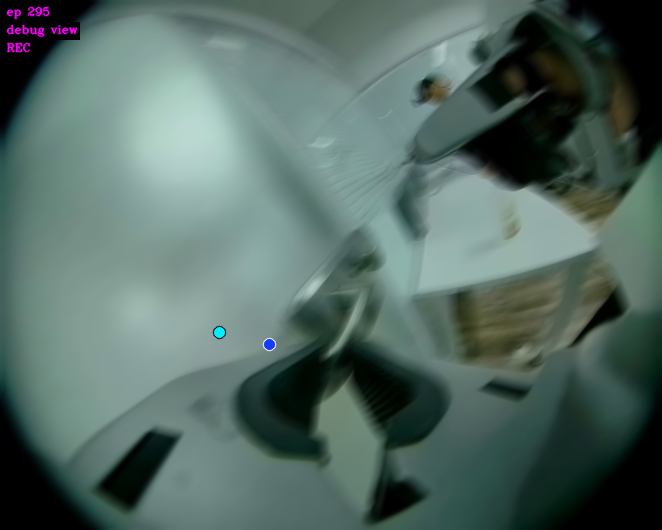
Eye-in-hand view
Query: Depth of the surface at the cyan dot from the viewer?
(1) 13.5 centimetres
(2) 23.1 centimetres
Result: 1
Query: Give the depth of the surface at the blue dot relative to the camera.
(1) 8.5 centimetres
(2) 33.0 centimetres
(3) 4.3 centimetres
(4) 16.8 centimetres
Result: 4
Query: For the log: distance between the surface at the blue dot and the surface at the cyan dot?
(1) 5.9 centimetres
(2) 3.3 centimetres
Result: 1
